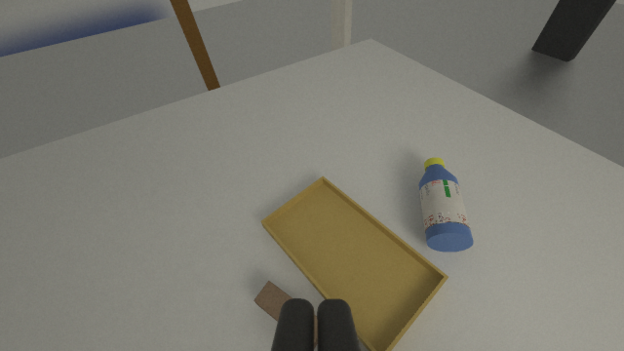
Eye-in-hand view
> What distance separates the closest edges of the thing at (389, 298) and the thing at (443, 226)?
18 millimeters.
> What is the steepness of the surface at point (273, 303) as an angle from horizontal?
0°.
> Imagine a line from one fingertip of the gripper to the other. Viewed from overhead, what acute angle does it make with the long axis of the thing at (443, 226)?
81°.
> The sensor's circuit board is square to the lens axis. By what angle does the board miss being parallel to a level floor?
41°.
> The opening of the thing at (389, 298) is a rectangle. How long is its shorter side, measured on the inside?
121 millimeters.
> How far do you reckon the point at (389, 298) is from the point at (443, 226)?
113 millimeters.
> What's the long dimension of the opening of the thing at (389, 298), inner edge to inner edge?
223 millimeters.
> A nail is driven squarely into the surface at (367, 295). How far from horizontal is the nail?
90°.
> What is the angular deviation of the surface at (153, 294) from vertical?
90°.
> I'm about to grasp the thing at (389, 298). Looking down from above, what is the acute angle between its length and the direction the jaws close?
49°.
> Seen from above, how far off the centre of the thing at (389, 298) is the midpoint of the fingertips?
131 millimeters.
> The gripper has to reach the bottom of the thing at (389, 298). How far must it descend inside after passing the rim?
14 millimeters.
